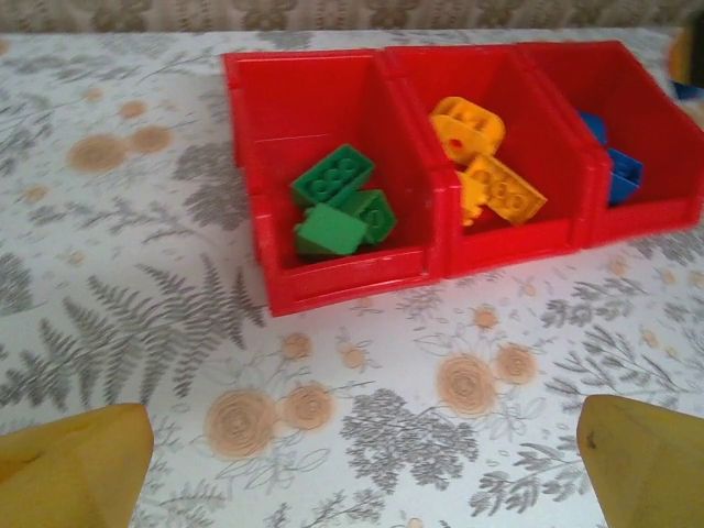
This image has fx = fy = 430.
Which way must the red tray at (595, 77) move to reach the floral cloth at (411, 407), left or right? left
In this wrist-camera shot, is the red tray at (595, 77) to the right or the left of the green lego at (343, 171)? right
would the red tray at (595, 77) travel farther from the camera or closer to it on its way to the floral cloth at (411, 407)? closer
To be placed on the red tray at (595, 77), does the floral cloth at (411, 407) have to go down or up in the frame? up
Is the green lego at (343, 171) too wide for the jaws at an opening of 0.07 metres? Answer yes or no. No.
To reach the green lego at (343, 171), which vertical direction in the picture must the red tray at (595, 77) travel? down
